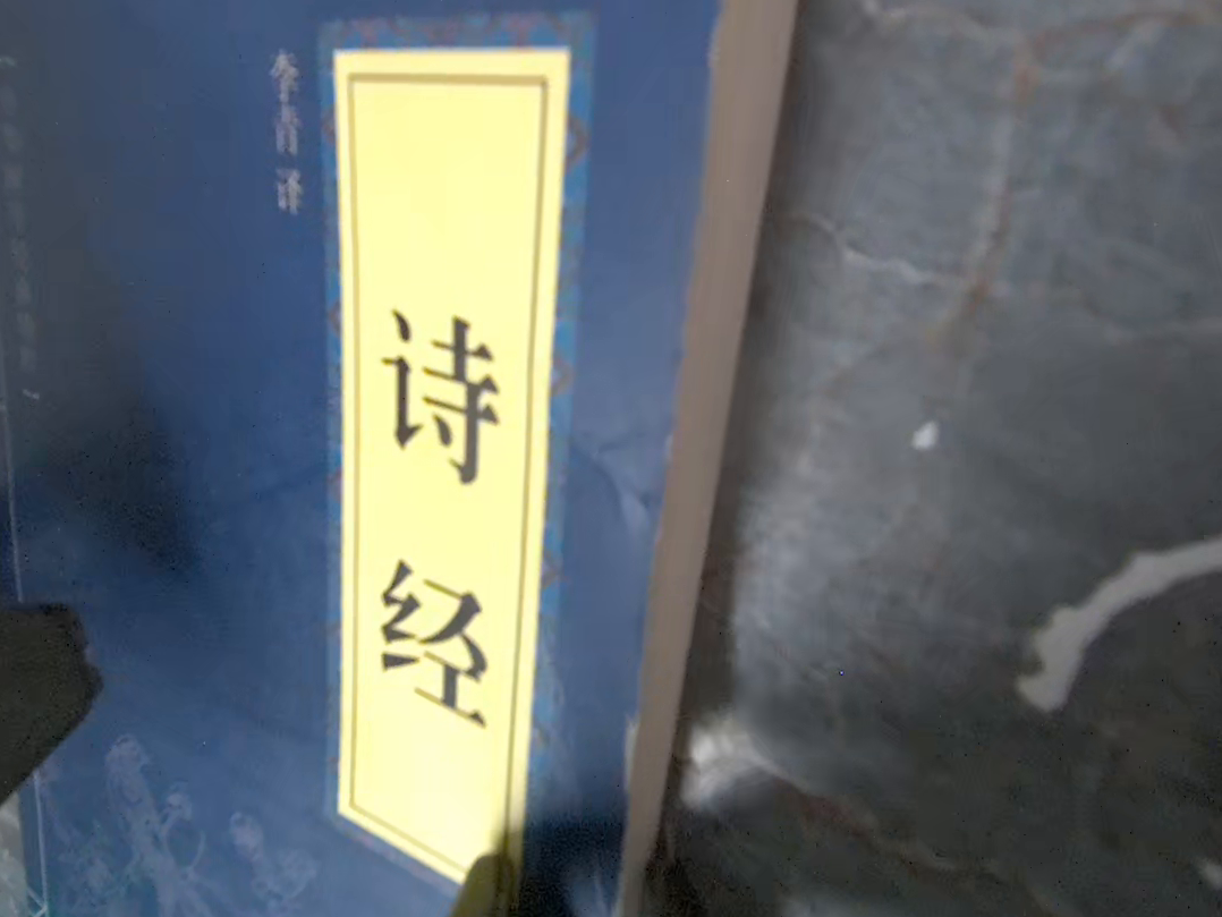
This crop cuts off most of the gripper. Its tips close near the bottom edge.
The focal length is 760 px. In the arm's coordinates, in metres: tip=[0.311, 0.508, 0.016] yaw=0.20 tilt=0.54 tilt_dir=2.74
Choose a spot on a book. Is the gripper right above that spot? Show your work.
Book: at (367, 129)
Where the gripper would land: (601, 893)
Offset right in the image ≈ -0.025 m
Offset up in the image ≈ 0.086 m
Image right, in the arm's axes = (cos(yaw), sin(yaw)) = (cos(0.20), sin(0.20)) = (0.980, 0.199)
Image up, in the arm's axes = (-sin(yaw), cos(yaw)) = (-0.199, 0.980)
Move = offset right · image right + offset up · image up = -0.025 · (0.980, 0.199) + 0.086 · (-0.199, 0.980) = (-0.042, 0.079) m
New position = tip + move = (0.311, 0.508) + (-0.042, 0.079) = (0.269, 0.587) m
Length of the move = √((-0.042)² + 0.079²) = 0.089 m
Lined up (within 0.02 m)? 0.089 ≥ 0.02, so no
